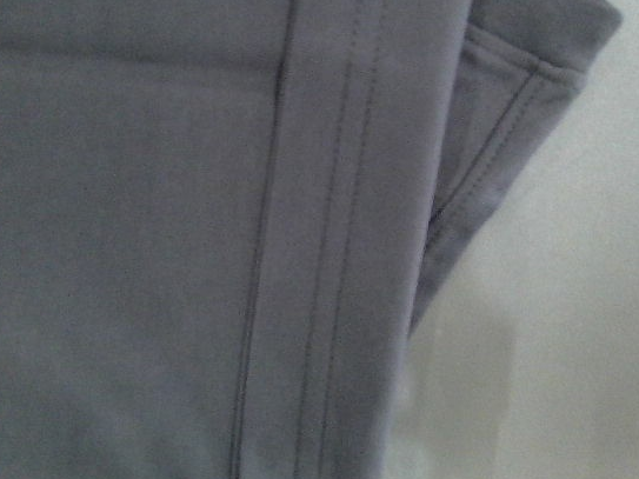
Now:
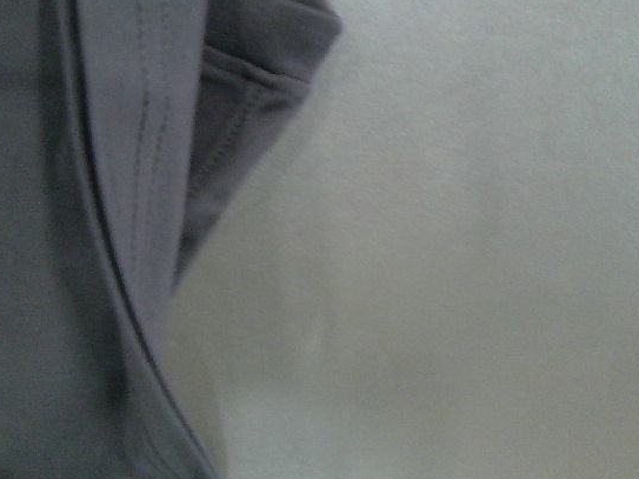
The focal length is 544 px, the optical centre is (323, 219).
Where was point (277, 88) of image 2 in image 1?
[558, 81]
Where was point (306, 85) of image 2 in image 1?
[586, 77]
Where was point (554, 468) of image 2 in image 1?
out of view
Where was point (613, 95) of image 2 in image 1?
out of view
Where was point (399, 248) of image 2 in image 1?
out of view
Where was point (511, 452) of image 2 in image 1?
out of view
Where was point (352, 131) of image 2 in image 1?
[618, 124]
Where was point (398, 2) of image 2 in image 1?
out of view
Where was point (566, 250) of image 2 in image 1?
out of view
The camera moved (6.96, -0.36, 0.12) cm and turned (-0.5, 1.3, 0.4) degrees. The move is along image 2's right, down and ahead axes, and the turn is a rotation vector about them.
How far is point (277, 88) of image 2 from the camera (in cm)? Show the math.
In image 1: (558, 81)
Lens distortion: small
Corrected for the turn = (558, 81) rotated by (0.5, -1.3, -0.4) degrees = (543, 76)
Shift in x = 543 - 277 = 266 px
Pixels from centre = 543 - 323 = 220 px
Depth = (focal length * move right - pixels from centre * move ahead) / shift = (544 * 6.96 - 220 * 0.12) / 266 = (3786.24 - 26.4) / 266 = 3759.84 / 266 = 14.1 cm
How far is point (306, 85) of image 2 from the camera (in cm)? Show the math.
In image 1: (586, 77)
Lens distortion: small
Corrected for the turn = (586, 77) rotated by (0.5, -1.3, -0.4) degrees = (571, 72)
Shift in x = 571 - 306 = 265 px
Pixels from centre = 571 - 323 = 248 px
Depth = (focal length * move right - pixels from centre * move ahead) / shift = (544 * 6.96 - 248 * 0.12) / 265 = (3786.24 - 29.76) / 265 = 3756.48 / 265 = 14.2 cm
